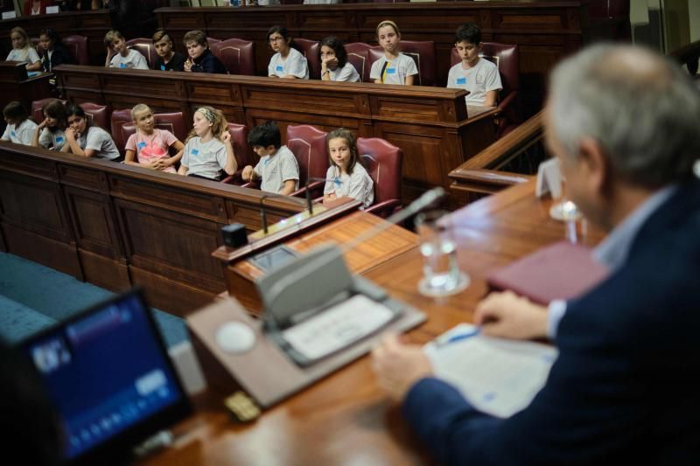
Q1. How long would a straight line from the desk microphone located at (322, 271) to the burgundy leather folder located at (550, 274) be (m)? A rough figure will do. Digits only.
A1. 0.4

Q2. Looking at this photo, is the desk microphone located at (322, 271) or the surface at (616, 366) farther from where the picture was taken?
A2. desk microphone located at (322, 271)

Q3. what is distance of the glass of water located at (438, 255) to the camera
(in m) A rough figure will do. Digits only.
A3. 2.4

